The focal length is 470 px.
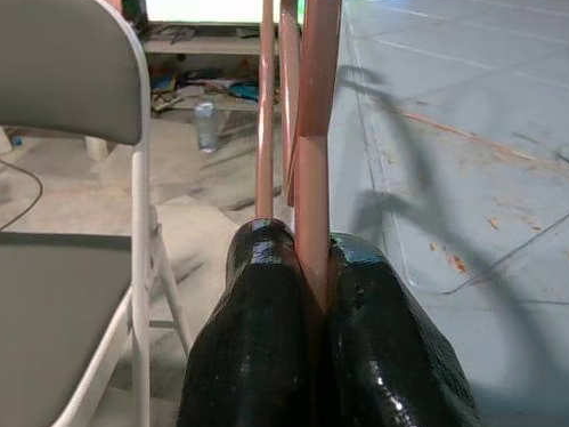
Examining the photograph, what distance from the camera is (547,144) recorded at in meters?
0.235

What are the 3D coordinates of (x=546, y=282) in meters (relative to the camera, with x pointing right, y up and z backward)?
(0.084, -0.022, -0.150)

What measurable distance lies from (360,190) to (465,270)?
0.058 m

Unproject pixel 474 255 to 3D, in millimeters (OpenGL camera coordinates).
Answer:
(65, -14, -159)

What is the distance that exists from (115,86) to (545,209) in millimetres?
507

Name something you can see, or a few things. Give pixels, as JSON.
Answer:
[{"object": "hangers", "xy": [316, 111]}]

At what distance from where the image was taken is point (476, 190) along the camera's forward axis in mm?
196

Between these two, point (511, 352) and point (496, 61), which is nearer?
point (511, 352)

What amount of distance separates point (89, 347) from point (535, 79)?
49.6cm

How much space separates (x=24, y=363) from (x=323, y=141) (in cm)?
51.9

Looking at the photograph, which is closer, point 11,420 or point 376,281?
point 376,281

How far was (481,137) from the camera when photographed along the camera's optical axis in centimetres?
23.9

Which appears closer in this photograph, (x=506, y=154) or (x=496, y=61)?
(x=506, y=154)

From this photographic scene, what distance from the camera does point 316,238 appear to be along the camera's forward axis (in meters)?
0.082

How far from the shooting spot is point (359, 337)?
63mm

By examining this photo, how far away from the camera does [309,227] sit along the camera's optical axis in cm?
8.3

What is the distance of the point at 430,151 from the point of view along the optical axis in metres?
0.224

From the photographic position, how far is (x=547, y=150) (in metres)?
0.230
